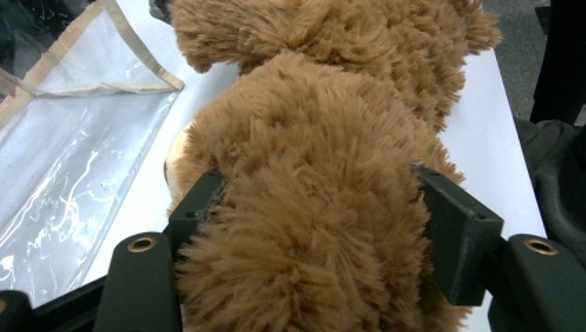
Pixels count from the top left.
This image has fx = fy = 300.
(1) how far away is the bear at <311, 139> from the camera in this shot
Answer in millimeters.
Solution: roughly 87 mm
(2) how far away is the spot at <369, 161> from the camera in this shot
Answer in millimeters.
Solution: roughly 85 mm
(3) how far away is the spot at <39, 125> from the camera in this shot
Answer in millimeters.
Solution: roughly 324 mm
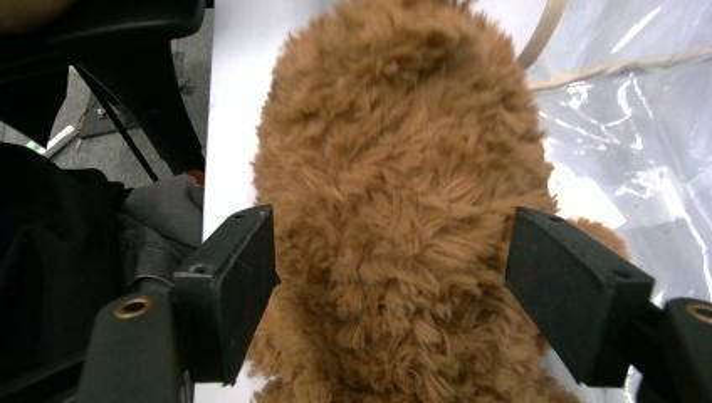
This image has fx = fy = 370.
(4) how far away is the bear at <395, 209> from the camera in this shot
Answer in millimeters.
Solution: roughly 131 mm
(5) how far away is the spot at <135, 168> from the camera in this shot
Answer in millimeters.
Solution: roughly 1171 mm
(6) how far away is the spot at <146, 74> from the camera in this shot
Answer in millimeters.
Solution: roughly 415 mm
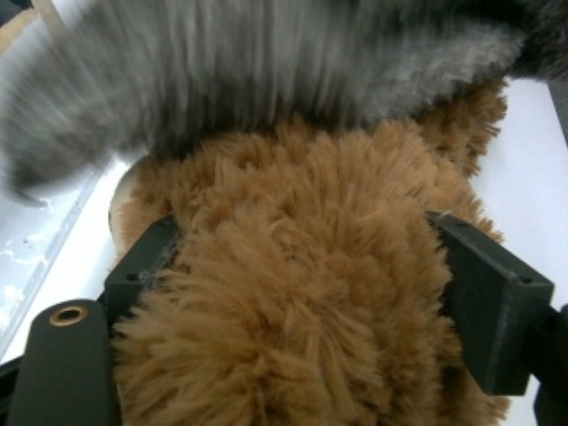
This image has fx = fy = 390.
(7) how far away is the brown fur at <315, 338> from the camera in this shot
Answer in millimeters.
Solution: roughly 66 mm
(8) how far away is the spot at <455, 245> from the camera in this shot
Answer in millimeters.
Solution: roughly 84 mm
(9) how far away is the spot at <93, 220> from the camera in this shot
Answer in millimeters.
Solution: roughly 247 mm
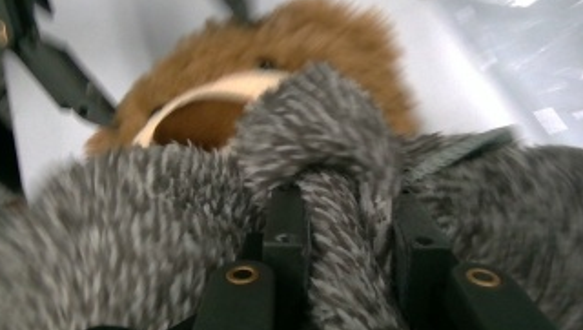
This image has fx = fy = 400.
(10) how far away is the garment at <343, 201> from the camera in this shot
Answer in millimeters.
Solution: roughly 88 mm
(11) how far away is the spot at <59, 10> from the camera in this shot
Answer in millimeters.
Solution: roughly 319 mm
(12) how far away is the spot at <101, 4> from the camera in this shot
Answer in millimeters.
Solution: roughly 314 mm
